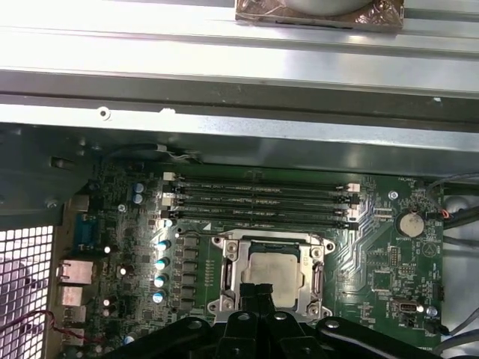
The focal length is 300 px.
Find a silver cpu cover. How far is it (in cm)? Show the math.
Location: (285, 259)
Edges: (222, 271), (322, 277)
Apparent span = sqrt((322 - 222)^2 + (277 - 271)^2) = 100 px
True span ≈ 8.1 cm
Distance from the camera = focal length * true span / apparent span = 300 * 8.1 / 100 = 24.3 cm
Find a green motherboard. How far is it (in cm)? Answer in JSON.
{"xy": [159, 215], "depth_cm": 24.9}
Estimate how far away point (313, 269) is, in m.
0.241
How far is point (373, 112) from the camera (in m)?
0.103
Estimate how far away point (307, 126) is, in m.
0.104
